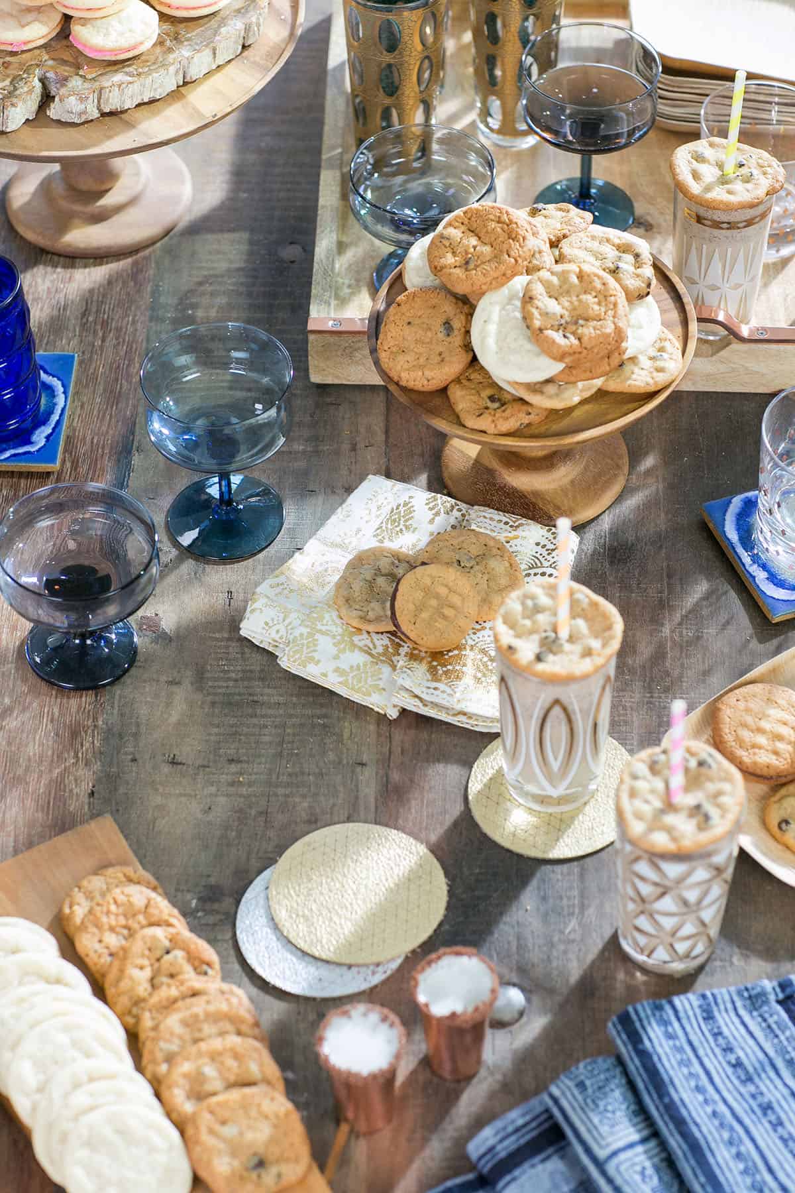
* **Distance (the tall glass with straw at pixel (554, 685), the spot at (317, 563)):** 0.3m
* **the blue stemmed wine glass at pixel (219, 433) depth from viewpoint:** 1.3m
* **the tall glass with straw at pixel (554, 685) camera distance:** 1.2m
